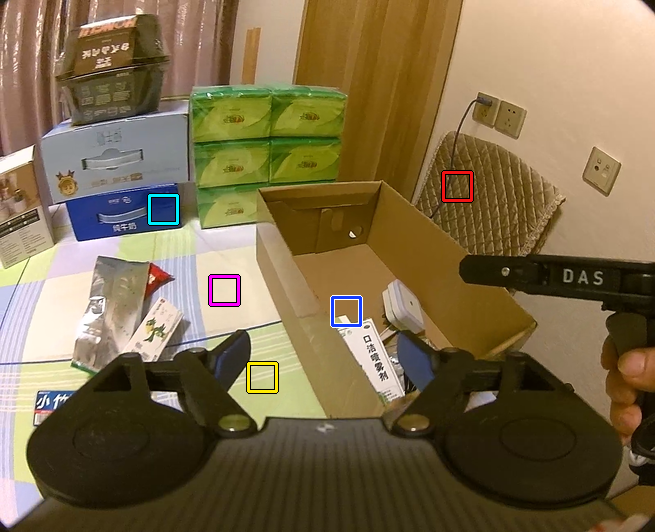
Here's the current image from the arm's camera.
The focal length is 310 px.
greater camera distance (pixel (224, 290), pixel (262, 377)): pixel (224, 290)
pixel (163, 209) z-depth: 49.4 cm
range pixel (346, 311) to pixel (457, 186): 59.8 cm
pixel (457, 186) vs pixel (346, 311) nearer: pixel (346, 311)
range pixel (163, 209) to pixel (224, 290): 21.0 cm
